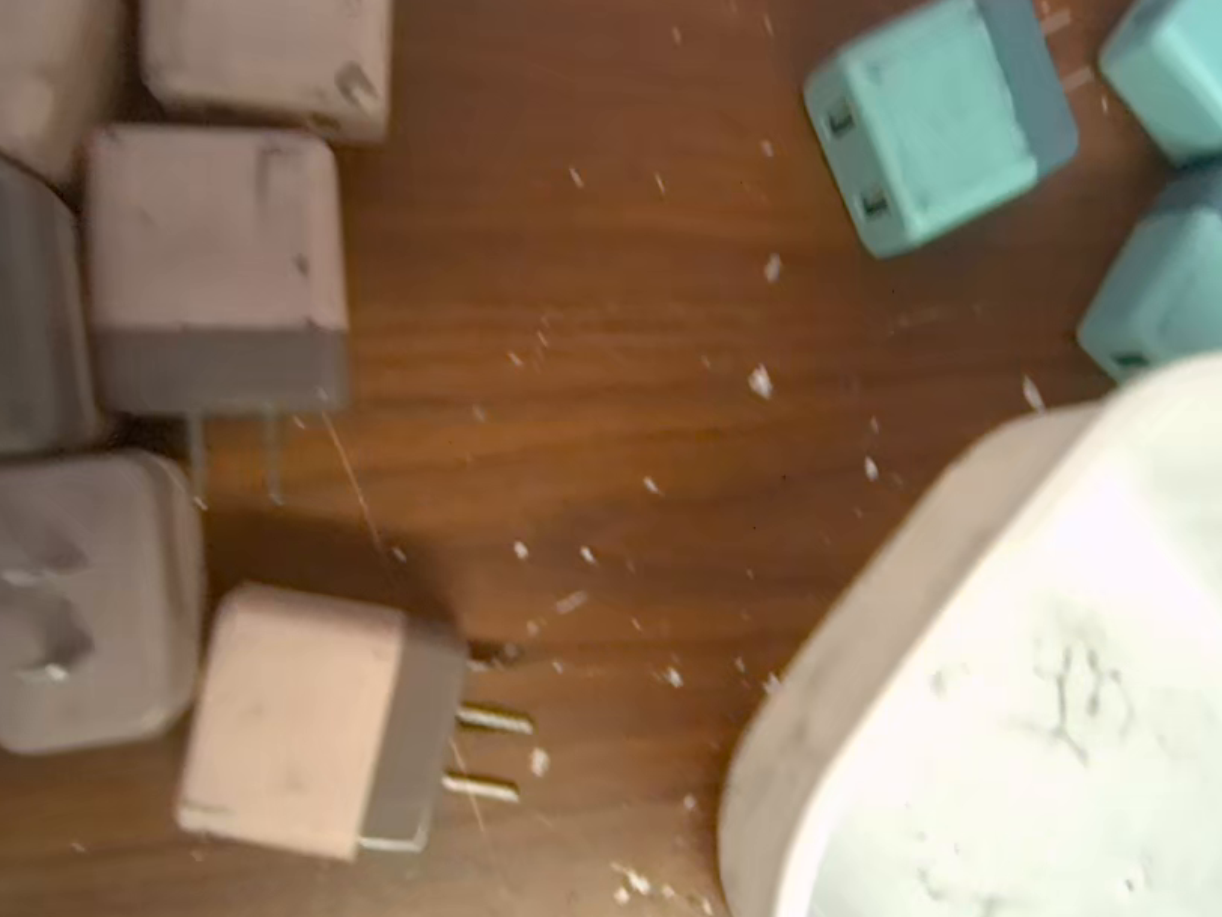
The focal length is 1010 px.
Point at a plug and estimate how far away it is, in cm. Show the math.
Location: (936, 106)
Endpoints: (833, 170), (1051, 60)
Size in the image = sqrt((1051 - 833)^2 + (170 - 60)^2) = 244 px
True size ≈ 5.0 cm
Distance from the camera = focal length * true size / size in the image = 1010 * 5.0 / 244 = 20.7 cm
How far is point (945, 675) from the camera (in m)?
0.244
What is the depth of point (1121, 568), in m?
0.257
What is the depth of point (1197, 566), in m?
0.257
